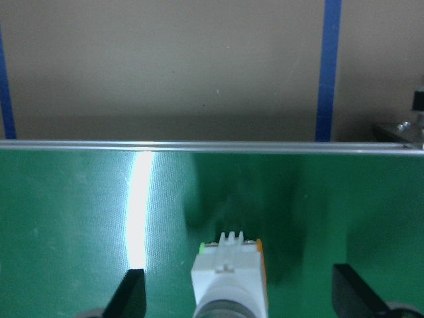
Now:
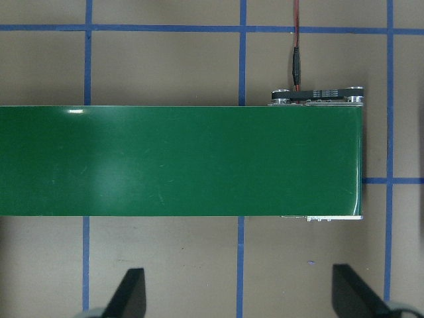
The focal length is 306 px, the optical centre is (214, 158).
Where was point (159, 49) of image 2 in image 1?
out of view
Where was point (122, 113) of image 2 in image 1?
[31, 163]
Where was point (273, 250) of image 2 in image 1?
out of view
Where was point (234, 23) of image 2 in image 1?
out of view
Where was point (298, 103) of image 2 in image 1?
out of view
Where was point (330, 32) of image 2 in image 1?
out of view
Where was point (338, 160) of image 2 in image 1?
out of view
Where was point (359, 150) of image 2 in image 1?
out of view
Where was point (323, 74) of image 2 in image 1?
out of view
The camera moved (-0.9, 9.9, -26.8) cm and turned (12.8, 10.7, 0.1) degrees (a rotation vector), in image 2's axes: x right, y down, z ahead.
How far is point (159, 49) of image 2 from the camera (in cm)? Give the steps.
Same point in image 1: out of view, so can't triangulate
Depth ≈ 48.1 cm
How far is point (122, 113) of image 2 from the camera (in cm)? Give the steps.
Same point in image 1: (31, 163)
Lens distortion: small
Corrected for the turn = (31, 163) rotated by (-12.8, -10.7, -0.1) degrees = (-66, 240)
Shift in x = -66 - 122 = -188 px
Pixels from centre = -66 - 214 = -280 px
Depth = (focal length * move right - pixels from centre * move ahead) / shift = (306 * (-0.9) - (-280) * (-26.8)) / (-188) = (-275.4 - 7504) / (-188) = -7779.4 / (-188) = 41.4 cm
